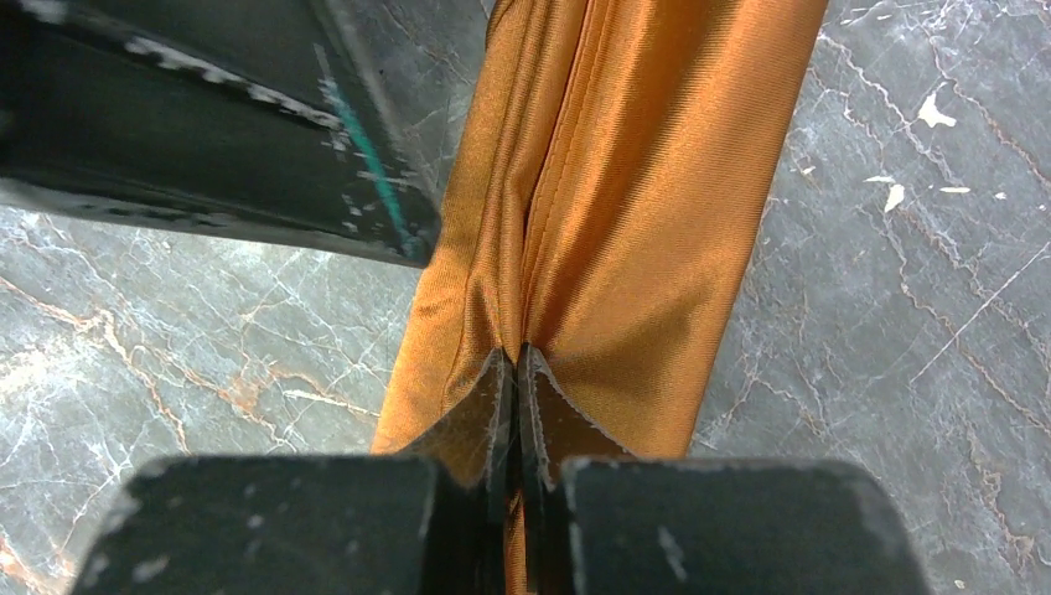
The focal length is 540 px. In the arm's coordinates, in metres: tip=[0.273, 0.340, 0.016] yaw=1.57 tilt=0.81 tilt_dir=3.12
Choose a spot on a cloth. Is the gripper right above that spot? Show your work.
Cloth: at (628, 117)
Going straight down, the gripper lands at: (516, 354)
Error right in the picture ≈ 0.029 m
Error up in the picture ≈ 0.066 m
Picture right, in the arm's axes = (cos(yaw), sin(yaw)) = (cos(1.57), sin(1.57)) = (0.001, 1.000)
Picture up, in the arm's axes = (-sin(yaw), cos(yaw)) = (-1.000, 0.001)
Move = error right * picture right + error up * picture up = 0.029 * (0.001, 1.000) + 0.066 * (-1.000, 0.001) = (-0.066, 0.029) m
Goal = tip + move = (0.273, 0.340) + (-0.066, 0.029) = (0.207, 0.369) m
Length of the move = sqrt((-0.066)^2 + 0.029^2) = 0.072 m
Lined up (within 0.02 m)? 0.072 >= 0.02, so no
